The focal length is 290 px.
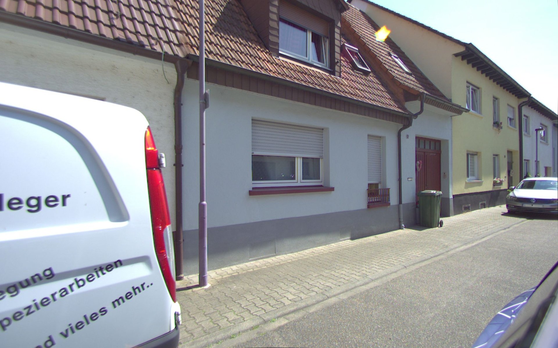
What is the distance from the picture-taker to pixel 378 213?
7.68m

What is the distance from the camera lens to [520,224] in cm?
901

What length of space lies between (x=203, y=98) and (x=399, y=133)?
6.40 metres

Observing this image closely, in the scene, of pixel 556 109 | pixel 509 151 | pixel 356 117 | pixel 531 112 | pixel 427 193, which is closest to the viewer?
pixel 356 117

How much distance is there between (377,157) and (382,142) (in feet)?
1.62

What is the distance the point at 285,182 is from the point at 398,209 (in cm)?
415

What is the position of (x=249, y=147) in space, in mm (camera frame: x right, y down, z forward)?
(-479, -404, 5287)

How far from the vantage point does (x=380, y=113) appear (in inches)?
291

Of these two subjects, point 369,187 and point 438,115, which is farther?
point 438,115

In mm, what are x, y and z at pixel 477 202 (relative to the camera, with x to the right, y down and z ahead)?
(8762, 1344, 12511)

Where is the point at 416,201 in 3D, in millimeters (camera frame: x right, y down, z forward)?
(4455, 937, 9116)

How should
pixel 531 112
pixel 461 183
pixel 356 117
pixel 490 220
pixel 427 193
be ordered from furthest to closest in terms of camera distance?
pixel 531 112 → pixel 461 183 → pixel 490 220 → pixel 427 193 → pixel 356 117

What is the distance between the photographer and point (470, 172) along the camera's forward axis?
12646 millimetres

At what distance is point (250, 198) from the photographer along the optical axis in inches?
207

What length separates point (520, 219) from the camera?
33.2ft

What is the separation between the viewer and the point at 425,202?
879 centimetres

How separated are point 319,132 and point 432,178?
243 inches

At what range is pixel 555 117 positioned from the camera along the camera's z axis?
23.8 metres

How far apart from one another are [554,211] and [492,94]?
615 centimetres

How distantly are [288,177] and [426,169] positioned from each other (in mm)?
6210

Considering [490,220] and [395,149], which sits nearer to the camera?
[395,149]

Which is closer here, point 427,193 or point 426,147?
point 427,193

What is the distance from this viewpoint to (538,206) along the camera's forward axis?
10.6 metres
